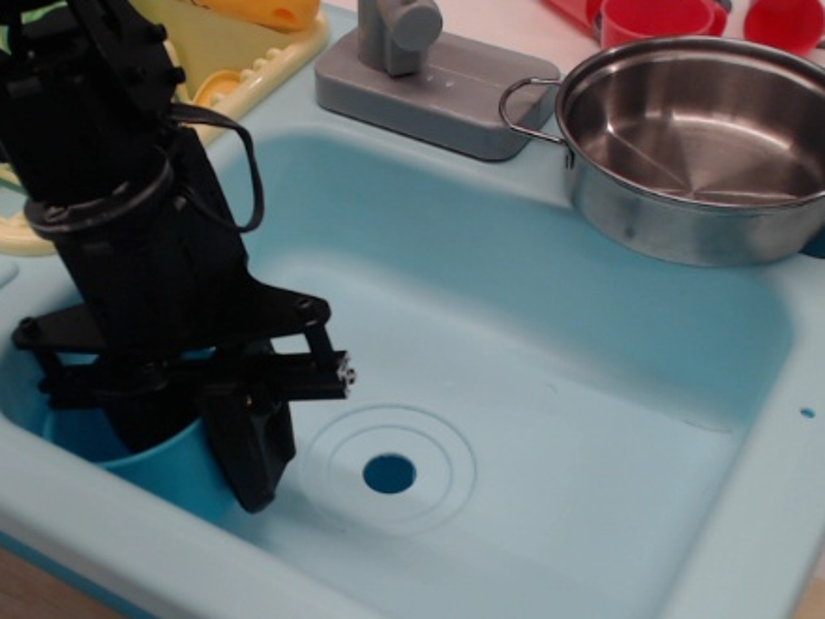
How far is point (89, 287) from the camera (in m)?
0.306
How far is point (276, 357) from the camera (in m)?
0.326
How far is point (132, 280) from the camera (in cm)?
30.0
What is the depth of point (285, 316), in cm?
30.8
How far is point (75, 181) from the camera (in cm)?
28.4
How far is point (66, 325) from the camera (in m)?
0.335
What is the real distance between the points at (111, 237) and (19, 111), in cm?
3.8
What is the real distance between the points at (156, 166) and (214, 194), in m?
0.034
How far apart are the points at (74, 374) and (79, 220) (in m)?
0.078
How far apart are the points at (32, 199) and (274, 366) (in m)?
0.080
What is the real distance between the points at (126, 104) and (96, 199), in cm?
2.5
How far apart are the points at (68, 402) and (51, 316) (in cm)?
2.7
